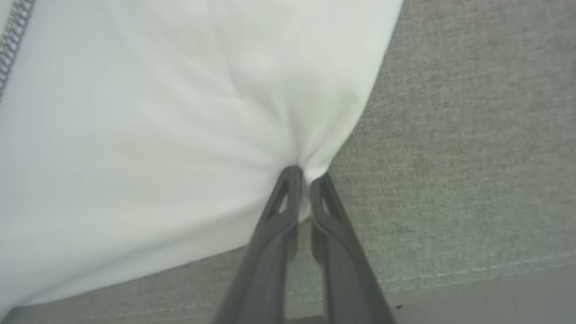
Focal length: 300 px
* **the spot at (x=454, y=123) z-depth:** 0.088 m
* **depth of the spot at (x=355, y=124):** 0.090 m
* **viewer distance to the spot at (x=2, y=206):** 0.096 m
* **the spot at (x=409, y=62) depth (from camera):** 0.085 m
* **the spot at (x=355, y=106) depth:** 0.086 m
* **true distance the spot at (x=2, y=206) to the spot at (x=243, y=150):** 0.084 m
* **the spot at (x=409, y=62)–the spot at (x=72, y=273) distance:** 0.130 m
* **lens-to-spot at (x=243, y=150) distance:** 0.089 m
